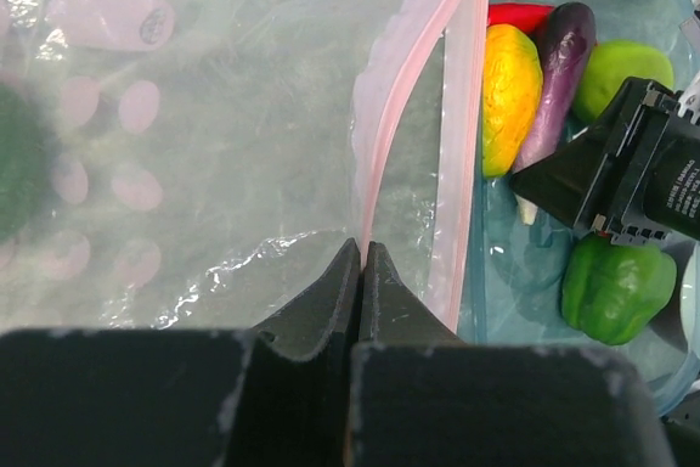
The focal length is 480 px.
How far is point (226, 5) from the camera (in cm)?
29.9
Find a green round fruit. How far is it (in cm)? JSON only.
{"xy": [22, 155], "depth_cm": 25.0}
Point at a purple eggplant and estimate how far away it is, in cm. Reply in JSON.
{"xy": [568, 39], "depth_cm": 35.4}
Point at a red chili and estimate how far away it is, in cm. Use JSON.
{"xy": [525, 16], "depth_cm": 37.3}
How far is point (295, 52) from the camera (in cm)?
32.0
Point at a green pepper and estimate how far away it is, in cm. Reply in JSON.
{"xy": [616, 286], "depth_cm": 37.4}
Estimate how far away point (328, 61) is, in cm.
33.0
